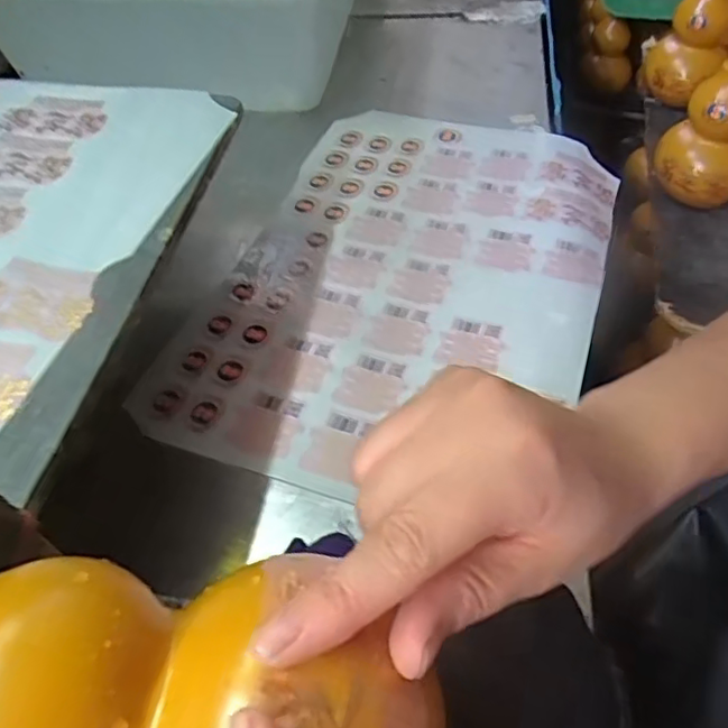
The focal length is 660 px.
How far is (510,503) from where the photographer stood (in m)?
0.185

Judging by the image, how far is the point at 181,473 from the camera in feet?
1.396

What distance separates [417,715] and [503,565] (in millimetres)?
45

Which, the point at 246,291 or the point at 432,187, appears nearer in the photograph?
the point at 246,291

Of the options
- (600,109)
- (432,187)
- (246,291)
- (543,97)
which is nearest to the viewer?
(246,291)

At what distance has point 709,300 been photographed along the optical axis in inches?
23.85

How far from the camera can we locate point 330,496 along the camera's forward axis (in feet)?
1.335

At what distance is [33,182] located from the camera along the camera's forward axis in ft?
1.342

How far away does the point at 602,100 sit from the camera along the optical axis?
1130mm

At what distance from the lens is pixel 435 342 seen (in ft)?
1.524

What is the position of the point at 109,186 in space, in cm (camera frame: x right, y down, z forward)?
(-15.2, -10.7, 40.4)

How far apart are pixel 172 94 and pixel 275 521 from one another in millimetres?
299

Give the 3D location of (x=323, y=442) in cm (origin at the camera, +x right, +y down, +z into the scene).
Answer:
(-2.4, 4.8, 42.8)

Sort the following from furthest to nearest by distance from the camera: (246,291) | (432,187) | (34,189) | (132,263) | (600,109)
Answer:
(600,109) → (432,187) → (246,291) → (34,189) → (132,263)

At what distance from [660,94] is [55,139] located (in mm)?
707

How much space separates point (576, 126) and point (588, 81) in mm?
90

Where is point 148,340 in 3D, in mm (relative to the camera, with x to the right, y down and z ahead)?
(-147, -18, 473)

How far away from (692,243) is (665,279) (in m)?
0.071

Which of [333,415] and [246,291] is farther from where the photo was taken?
[246,291]

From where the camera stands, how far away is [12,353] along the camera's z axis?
12.91 inches

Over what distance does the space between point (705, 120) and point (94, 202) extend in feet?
1.827

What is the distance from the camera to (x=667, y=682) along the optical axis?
1.229 feet

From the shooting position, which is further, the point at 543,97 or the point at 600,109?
the point at 600,109
